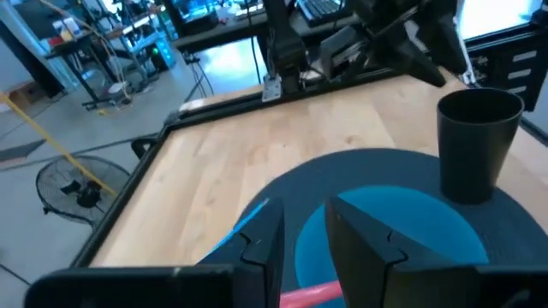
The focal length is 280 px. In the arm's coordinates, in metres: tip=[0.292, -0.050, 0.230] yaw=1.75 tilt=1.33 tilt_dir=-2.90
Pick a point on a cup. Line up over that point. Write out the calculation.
Cup: pixel (478, 111)
Spot straight below the gripper: below the picture
Offset right in the picture: about 0.202 m
Offset up in the picture: about 0.214 m
Picture right, in the arm's axes = (cos(yaw), sin(yaw)) = (cos(1.75), sin(1.75)) = (-0.178, 0.984)
Picture up, in the arm's axes = (-sin(yaw), cos(yaw)) = (-0.984, -0.178)
Move = offset right * picture right + offset up * picture up = 0.202 * (-0.178, 0.984) + 0.214 * (-0.984, -0.178) = (-0.247, 0.161) m
Goal = tip + move = (0.292, -0.050) + (-0.247, 0.161) = (0.045, 0.111) m
Distance to move = sqrt((-0.247)^2 + 0.161^2) = 0.295 m
Lined up already (within 0.02 m)? 0.295 >= 0.02, so no
